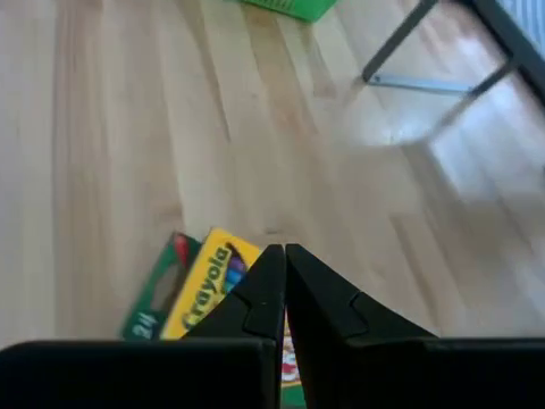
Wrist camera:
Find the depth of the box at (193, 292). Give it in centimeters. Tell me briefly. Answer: Approximately 20.1 centimeters.
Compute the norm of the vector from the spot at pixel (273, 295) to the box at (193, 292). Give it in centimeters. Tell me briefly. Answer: ~13.8 centimeters
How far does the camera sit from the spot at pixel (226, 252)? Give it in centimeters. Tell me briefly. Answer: It's 22.1 centimeters away.
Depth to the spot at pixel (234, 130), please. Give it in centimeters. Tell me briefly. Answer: 28.9 centimeters.
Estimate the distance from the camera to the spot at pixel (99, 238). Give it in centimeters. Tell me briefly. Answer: The spot at pixel (99, 238) sits about 20.7 centimeters away.
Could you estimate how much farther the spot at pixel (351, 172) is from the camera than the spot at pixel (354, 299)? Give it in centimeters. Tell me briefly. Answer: That's about 24.8 centimeters.
